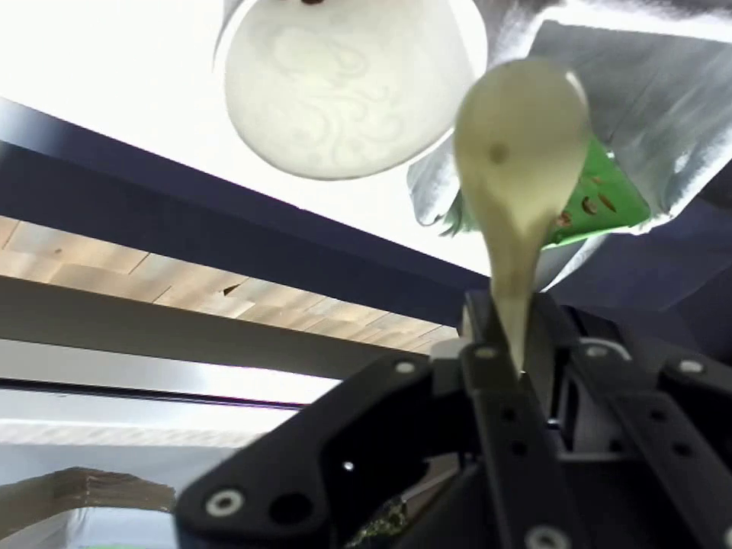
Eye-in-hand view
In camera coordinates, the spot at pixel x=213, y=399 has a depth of 48.7 cm.
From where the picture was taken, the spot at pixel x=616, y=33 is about 30.8 cm away.
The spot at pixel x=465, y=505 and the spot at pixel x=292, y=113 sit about 16.9 cm from each other.
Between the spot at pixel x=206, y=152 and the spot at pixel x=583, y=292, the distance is 41.8 cm.
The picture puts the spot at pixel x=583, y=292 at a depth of 58.3 cm.
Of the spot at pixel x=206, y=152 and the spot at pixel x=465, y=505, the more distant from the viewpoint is the spot at pixel x=206, y=152.
